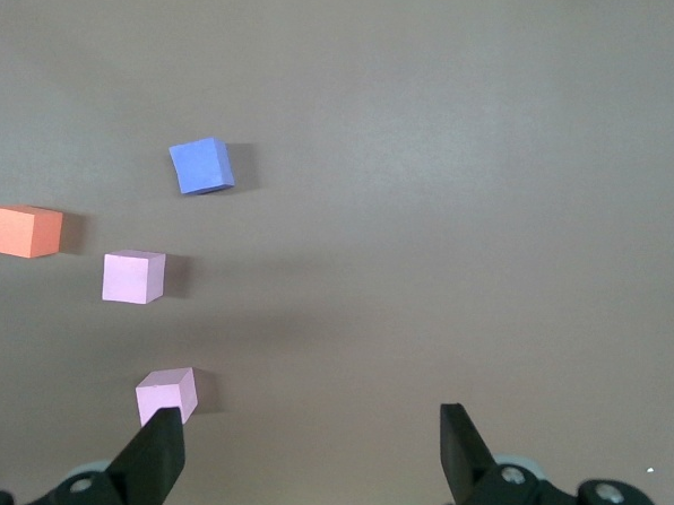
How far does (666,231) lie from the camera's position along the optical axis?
615 millimetres

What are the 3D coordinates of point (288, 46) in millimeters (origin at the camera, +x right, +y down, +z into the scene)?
(-66, -282, 596)

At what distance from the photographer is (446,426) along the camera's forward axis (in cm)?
14.1

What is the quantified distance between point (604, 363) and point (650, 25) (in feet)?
1.565

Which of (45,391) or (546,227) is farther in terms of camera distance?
(45,391)

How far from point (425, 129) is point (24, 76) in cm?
56.6

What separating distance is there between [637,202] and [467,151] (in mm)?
254

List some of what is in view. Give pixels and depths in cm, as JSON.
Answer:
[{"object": "pink block", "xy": [166, 394], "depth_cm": 60.0}]

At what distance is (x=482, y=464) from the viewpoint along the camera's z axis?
0.113 meters

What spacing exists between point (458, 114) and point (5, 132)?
2.105 ft

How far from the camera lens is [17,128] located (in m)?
0.621

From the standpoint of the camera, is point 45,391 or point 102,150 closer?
point 102,150

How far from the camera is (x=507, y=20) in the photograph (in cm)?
58.4

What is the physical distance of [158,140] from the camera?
0.618m

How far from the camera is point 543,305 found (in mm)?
634

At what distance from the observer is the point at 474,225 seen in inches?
24.47

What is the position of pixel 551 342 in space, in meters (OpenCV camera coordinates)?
(0.317, 0.134, 0.641)
